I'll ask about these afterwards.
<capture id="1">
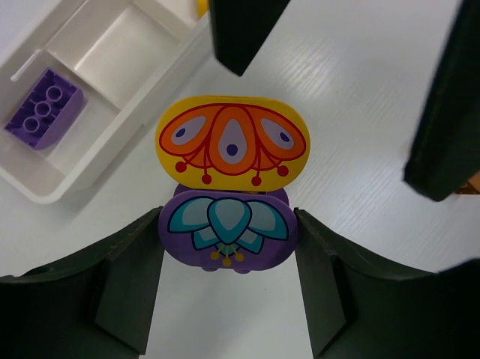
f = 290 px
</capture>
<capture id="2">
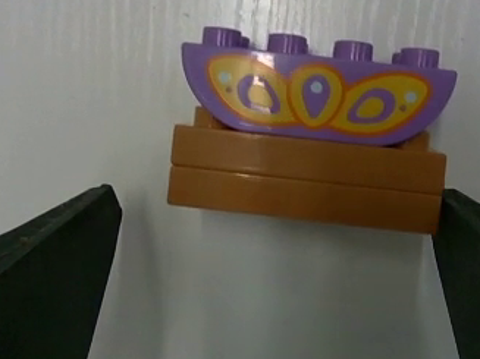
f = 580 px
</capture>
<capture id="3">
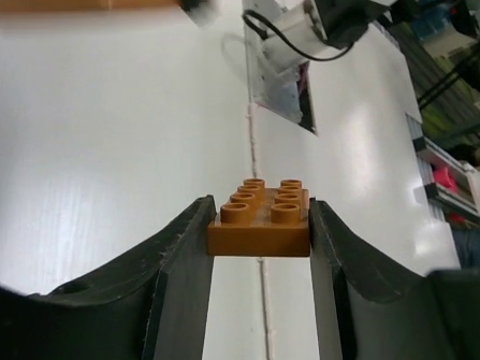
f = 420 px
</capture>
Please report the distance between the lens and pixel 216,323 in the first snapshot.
273 mm
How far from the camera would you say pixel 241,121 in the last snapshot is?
468 mm
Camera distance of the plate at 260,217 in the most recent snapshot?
146 mm
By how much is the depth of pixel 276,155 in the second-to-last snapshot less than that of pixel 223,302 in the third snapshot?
238 mm
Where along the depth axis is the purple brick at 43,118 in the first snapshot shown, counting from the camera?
248 mm
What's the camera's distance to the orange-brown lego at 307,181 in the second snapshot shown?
132 mm
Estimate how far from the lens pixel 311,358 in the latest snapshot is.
422 mm
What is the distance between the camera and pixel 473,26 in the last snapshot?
3887 mm
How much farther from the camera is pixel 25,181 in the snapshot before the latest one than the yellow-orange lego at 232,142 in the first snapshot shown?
56 mm
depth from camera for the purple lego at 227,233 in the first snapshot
130 mm
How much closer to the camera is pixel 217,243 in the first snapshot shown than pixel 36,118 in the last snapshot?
170 mm
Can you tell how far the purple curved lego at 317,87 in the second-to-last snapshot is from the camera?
128 mm
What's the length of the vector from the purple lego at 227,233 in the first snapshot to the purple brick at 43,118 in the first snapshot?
215 mm
